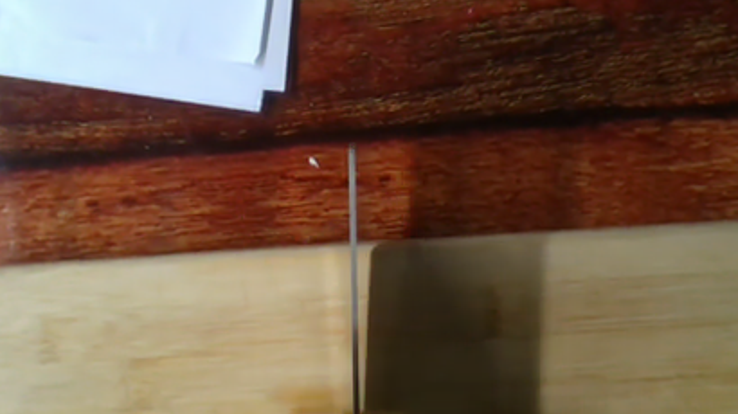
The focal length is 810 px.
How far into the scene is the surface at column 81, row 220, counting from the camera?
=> 331 millimetres.
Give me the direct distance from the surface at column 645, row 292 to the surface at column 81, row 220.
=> 225 millimetres.
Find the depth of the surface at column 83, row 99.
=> 329 millimetres.
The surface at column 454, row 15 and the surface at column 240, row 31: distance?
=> 85 millimetres.
